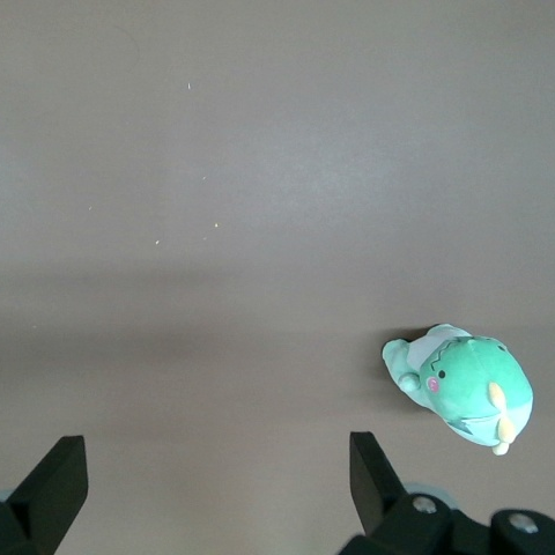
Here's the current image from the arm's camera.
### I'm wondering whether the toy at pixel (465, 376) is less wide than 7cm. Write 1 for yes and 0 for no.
0

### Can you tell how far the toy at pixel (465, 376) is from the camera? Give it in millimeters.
442mm.

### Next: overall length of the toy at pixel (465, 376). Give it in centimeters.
It comes to about 15.4cm.

